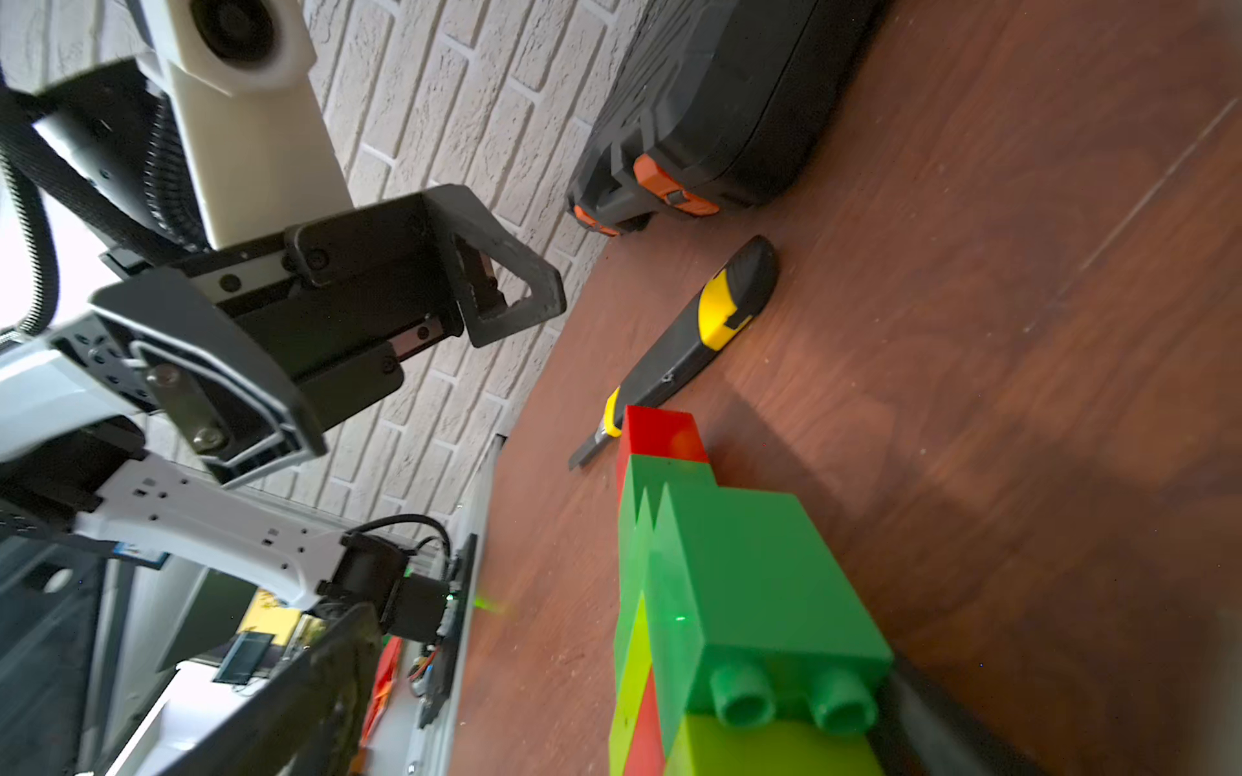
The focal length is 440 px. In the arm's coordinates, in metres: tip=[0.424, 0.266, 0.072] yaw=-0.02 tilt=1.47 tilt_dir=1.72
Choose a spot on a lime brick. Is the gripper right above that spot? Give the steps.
Lime brick: at (838, 753)
Where the gripper would land: (803, 688)
Gap right in the picture ≈ 0.030 m
Gap up in the picture ≈ -0.023 m
Picture right, in the arm's axes = (cos(yaw), sin(yaw)) = (cos(-0.02), sin(-0.02)) = (1.000, -0.020)
Picture up, in the arm's axes = (-sin(yaw), cos(yaw)) = (0.020, 1.000)
Move = gap right × picture right + gap up × picture up = 0.030 × (1.000, -0.020) + (-0.023) × (0.020, 1.000) = (0.030, -0.024) m
New position = tip + move = (0.424, 0.266) + (0.030, -0.024) = (0.454, 0.242) m
Distance to move = √(0.030² + (-0.024)²) = 0.038 m
Lined up (within 0.02 m)? 0.038 ≥ 0.02, so no
